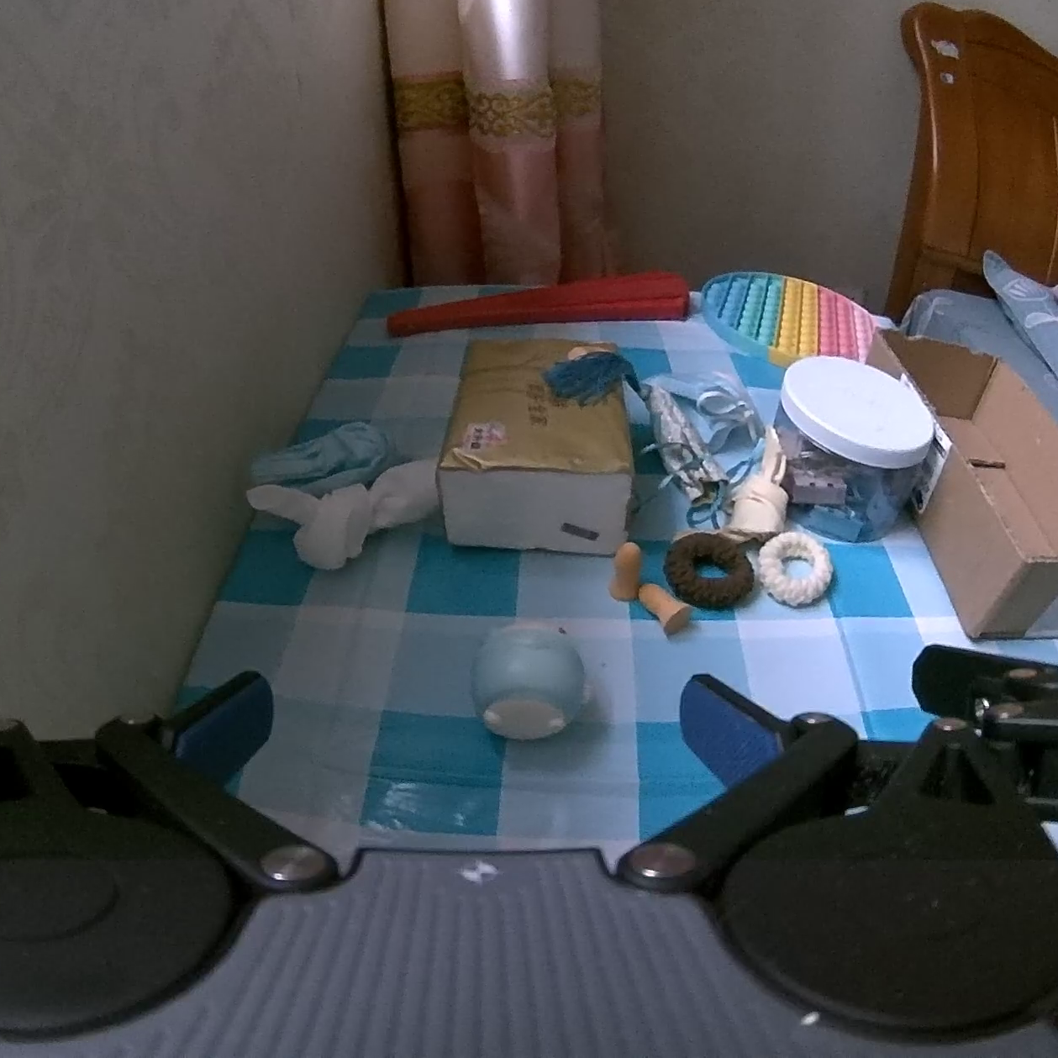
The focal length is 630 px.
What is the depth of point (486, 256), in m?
0.683
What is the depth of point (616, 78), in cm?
93.3
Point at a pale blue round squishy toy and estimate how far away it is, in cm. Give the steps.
Position in the image: (526, 692)
Edge pixels: (471, 682), (586, 682)
Size in the image = 586 - 471 = 115 px
True size ≈ 4.5 cm
Depth = focal length * true size / size in the image = 630 * 4.5 / 115 = 24.7 cm
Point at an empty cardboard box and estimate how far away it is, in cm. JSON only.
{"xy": [1005, 486], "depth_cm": 34.8}
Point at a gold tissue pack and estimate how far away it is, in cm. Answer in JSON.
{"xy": [539, 444], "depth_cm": 30.5}
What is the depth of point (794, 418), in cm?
31.6
